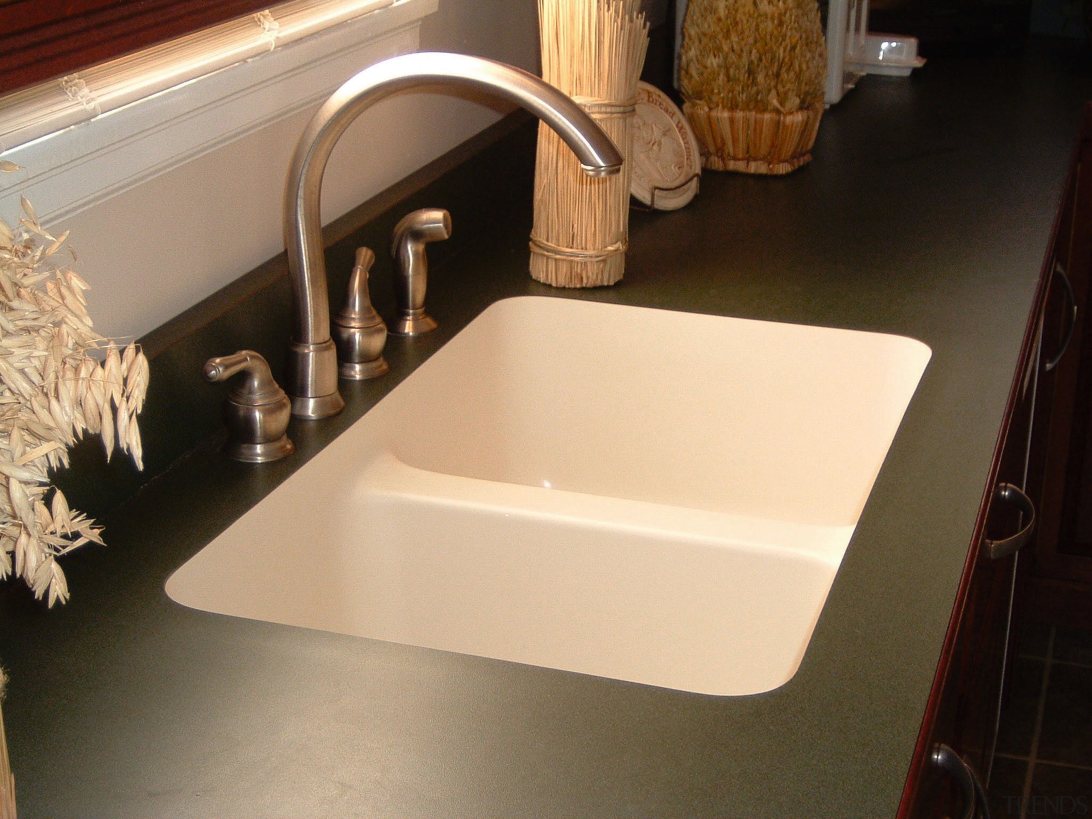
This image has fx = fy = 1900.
1. Grasp planning: width of the curved faucet spout, in m? Just the number.
0.24
2. Measure the width of the lever faucet handle @ 359,326 from the image. Answer in m. Just the number.
0.05
3. Checking: how far is the curved faucet spout from my camera right now, in m? Just the number.
1.53
